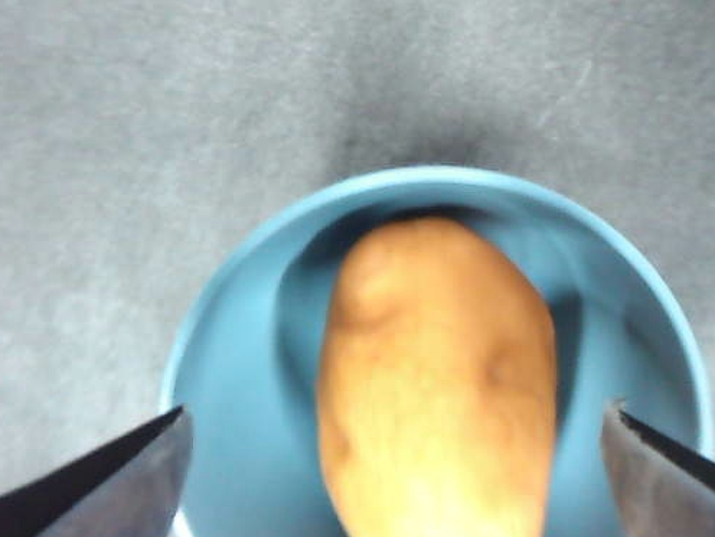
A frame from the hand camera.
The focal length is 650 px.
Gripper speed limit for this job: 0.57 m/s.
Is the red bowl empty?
The bowl is blue, and not empty.
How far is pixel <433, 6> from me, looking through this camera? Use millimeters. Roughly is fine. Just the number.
188
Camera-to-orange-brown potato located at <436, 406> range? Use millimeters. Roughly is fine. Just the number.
132
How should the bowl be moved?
Keep it level and move it slowly so its contents don't roll out.
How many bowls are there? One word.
One
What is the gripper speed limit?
0.57 m/s
